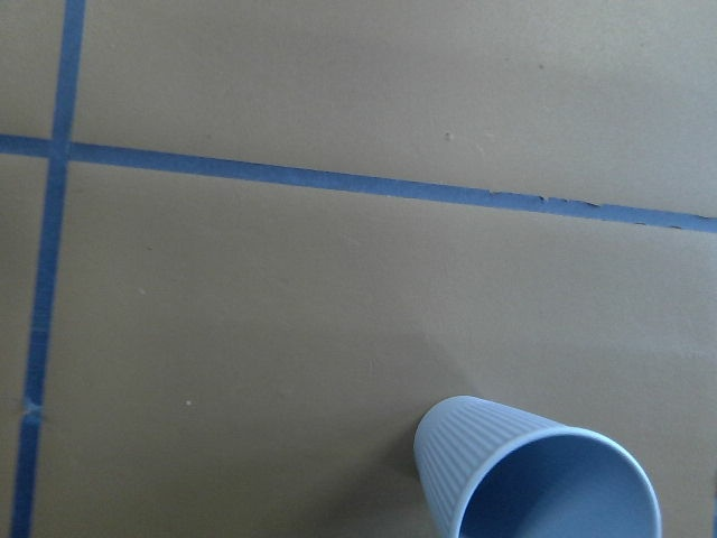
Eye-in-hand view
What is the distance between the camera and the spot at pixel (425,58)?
Approximately 11.7 in.

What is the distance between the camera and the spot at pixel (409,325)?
Approximately 11.6 in.

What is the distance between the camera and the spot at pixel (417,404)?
Approximately 11.6 in.

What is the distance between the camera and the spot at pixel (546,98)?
Approximately 12.1 in.

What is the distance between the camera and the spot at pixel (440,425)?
Approximately 10.3 in.

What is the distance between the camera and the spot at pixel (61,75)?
Approximately 10.6 in.

